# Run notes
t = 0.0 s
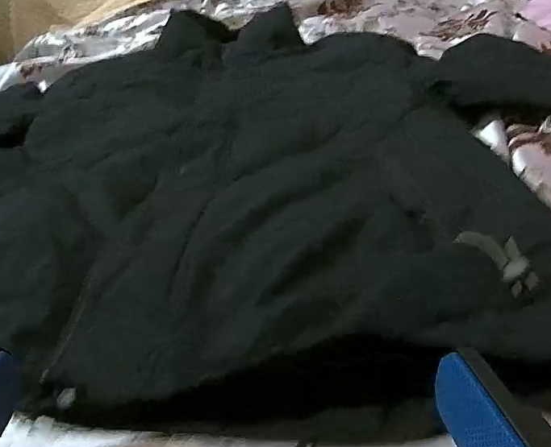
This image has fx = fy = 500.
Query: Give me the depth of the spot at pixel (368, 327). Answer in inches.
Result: About 7.0 in.
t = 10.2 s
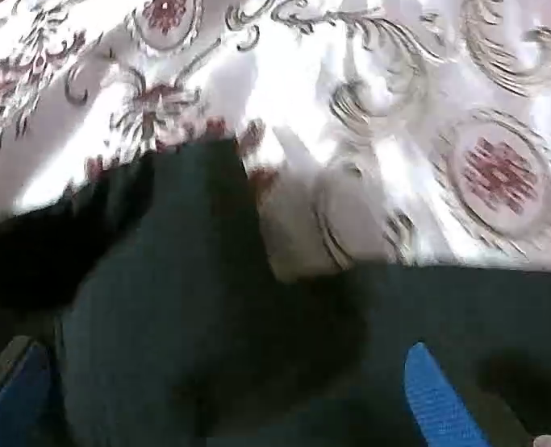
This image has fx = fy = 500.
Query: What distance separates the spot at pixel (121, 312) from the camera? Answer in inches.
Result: About 6.4 in.
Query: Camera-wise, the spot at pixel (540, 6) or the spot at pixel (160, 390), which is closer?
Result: The spot at pixel (160, 390).
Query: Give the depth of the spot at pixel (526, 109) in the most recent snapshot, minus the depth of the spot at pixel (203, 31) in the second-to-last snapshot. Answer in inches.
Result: -17.9 in.
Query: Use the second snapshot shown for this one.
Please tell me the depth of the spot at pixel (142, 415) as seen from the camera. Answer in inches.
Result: About 6.3 in.
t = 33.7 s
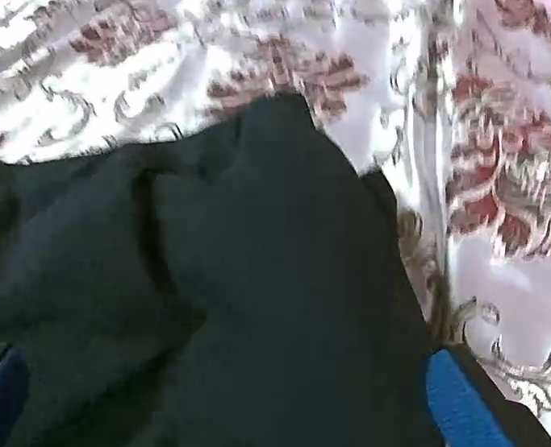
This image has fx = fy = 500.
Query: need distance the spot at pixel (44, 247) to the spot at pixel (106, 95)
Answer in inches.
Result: About 14.8 in.
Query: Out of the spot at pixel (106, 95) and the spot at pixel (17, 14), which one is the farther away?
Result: The spot at pixel (17, 14).
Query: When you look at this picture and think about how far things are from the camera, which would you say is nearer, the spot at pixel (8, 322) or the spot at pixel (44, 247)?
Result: The spot at pixel (8, 322).
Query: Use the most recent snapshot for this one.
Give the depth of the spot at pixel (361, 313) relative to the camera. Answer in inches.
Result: About 6.3 in.
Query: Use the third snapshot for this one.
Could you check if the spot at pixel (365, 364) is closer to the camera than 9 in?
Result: Yes.
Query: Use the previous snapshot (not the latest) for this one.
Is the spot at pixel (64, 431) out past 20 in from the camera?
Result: No.
